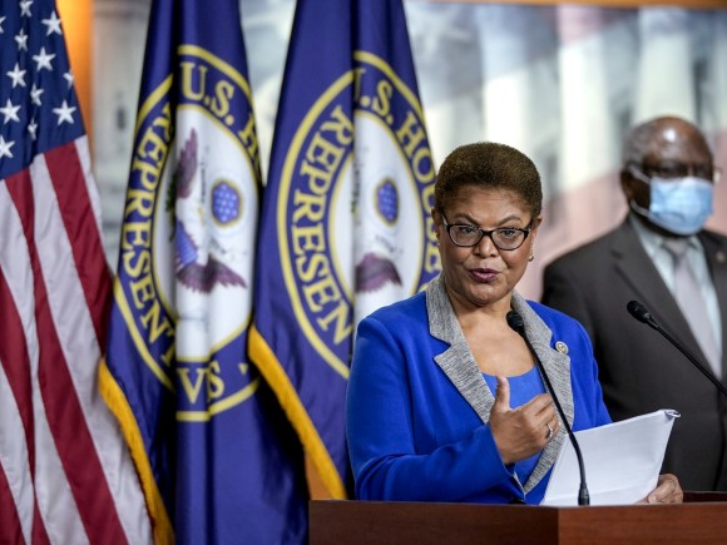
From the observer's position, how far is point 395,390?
199 inches

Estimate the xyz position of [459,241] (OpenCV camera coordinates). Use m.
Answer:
(0.18, -0.06, 5.25)

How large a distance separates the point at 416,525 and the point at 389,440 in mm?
489

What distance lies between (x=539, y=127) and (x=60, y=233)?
2.47 meters

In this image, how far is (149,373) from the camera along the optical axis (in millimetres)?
8614

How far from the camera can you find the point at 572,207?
10.5 metres

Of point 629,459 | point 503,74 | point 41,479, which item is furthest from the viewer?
point 503,74

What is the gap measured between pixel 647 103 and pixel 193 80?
2467 millimetres

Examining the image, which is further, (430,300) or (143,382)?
(143,382)

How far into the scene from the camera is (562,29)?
10508mm

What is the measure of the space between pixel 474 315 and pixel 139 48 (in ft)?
14.6

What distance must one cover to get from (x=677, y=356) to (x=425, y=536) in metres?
4.36

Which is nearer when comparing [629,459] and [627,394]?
[629,459]

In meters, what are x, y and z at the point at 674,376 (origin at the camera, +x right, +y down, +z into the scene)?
(0.95, 0.32, 8.69)

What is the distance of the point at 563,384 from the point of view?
209 inches

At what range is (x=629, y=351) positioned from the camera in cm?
867

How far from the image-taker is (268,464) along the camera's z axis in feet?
28.6

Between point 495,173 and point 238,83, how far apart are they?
12.0 ft

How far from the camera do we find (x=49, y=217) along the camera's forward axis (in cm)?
858

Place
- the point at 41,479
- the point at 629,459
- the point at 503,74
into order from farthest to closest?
1. the point at 503,74
2. the point at 41,479
3. the point at 629,459

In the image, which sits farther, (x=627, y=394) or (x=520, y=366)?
(x=627, y=394)

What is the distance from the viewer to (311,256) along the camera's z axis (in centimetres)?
878

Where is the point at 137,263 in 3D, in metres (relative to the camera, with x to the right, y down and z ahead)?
(-0.68, -0.03, 8.63)
